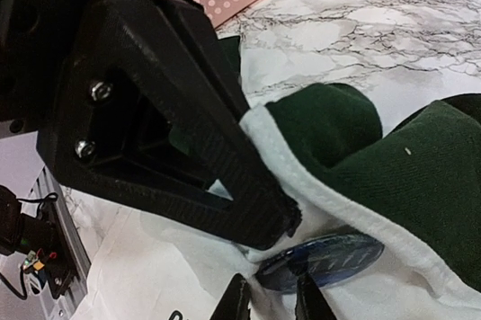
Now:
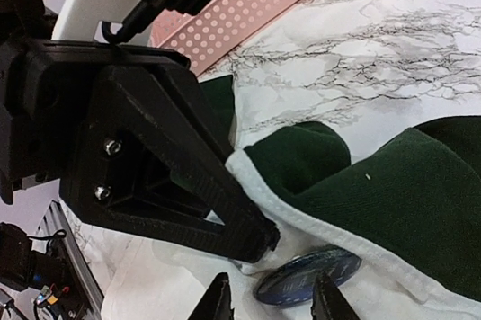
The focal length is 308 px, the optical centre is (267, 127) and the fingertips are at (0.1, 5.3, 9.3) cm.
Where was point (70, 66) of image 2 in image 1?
out of view
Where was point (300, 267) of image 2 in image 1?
[312, 252]
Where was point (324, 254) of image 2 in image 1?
[342, 239]
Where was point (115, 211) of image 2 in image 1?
[97, 173]
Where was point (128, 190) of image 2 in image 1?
[116, 148]
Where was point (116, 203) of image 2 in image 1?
[100, 163]
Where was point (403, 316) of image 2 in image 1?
[417, 312]
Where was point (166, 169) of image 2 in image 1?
[165, 127]
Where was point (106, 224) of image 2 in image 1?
[86, 188]
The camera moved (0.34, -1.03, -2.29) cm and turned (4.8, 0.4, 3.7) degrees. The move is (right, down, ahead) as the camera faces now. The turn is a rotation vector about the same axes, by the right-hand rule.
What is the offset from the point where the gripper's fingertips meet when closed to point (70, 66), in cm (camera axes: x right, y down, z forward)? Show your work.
Same point in image 1: out of view, so can't triangulate
Estimated depth ≈ 8.1 cm
Right of the camera ≈ -6.1 cm
Down from the camera ≈ -1.9 cm
From the fingertips = (right, down, depth) - fingertips = (-6.1, -1.9, 8.1) - (0.1, 5.3, 9.3) = (-6.2, -7.2, -1.2) cm
Would closing now pinch that exact spot? no
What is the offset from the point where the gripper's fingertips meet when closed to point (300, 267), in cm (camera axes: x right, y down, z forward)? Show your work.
Same point in image 1: (312, 252)
Lens distortion: significant, but it mostly cancels in the depth
Without the rotation = (312, 252) rotated by (-4.8, -0.4, -3.7) degrees = (321, 280)
Shift in x = 321 - 300 = 21 px
Pixels from centre = 321 - 267 = 54 px
Depth = (focal length · move right - pixels from centre · move ahead) / shift = (308 · 0.34 - 54 · (-2.29)) / 21 = (104.72 - (-123.66)) / 21 = 228.38 / 21 = 10.9 cm
Right of the camera ≈ 1.2 cm
Down from the camera ≈ 5.4 cm
From the fingertips = (right, down, depth) - fingertips = (1.2, 5.4, 10.9) - (0.1, 5.3, 9.3) = (1.1, 0.1, 1.6) cm
Would closing now pinch that exact spot? maybe
